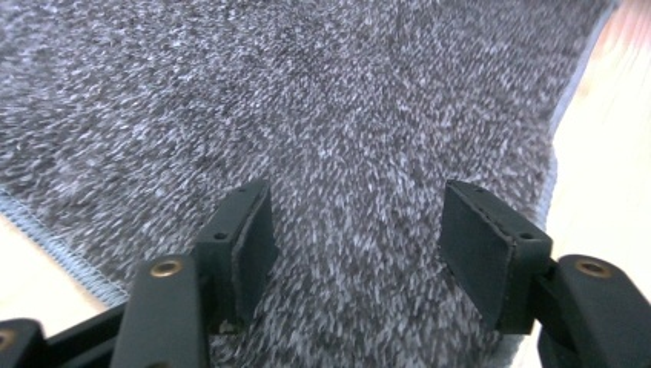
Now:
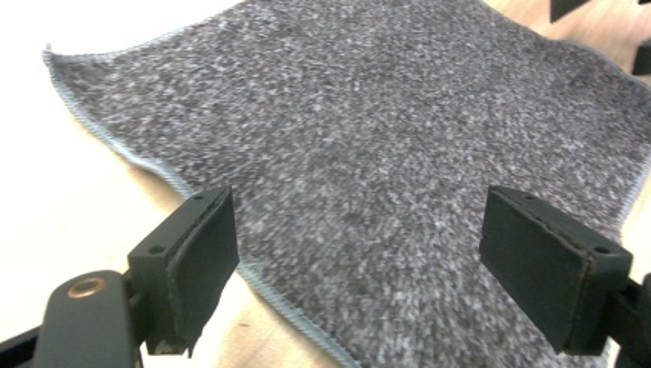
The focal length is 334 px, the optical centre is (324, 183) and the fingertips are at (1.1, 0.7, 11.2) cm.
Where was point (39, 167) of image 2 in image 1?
out of view
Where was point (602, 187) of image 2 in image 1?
[531, 90]
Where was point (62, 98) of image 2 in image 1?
out of view
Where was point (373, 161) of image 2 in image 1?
[243, 95]
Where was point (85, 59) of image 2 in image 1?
out of view
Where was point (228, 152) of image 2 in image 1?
[43, 106]
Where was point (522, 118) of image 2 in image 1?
[435, 28]
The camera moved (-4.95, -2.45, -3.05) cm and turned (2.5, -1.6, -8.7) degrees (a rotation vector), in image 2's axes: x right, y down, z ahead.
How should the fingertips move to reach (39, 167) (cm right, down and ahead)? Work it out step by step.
In image 1: out of view, so can't triangulate
Estimated depth ≈ 14.4 cm
Right of the camera ≈ -12.5 cm
Down from the camera ≈ -0.7 cm
Offset = (right, down, depth) − fingertips = (-12.5, -0.7, 14.4) − (1.1, 0.7, 11.2) = (-13.6, -1.4, 3.2) cm
Between the fingers? no
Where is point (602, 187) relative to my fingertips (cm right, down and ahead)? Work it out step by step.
In image 1: (531, 90)
Lens distortion: small
Corrected for the turn = (531, 90) rotated by (-2.5, 1.6, 8.7) degrees = (553, 137)
Parallax in y = 137 − 187 = -50 px
Pixels from centre = 137 − 183 = -46 px
Depth = (focal length × move down − pixels from centre × move ahead) ÷ parallax = (334 × (-2.45) − (-46) × (-3.05)) ÷ (-50) = (-818.3 − 140.3) ÷ (-50) = -958.6 ÷ (-50) = 19.2 cm
Right of the camera ≈ 16.2 cm
Down from the camera ≈ 0.3 cm
Offset = (right, down, depth) − fingertips = (16.2, 0.3, 19.2) − (1.1, 0.7, 11.2) = (15.1, -0.4, 8.0) cm
Between the fingers? no
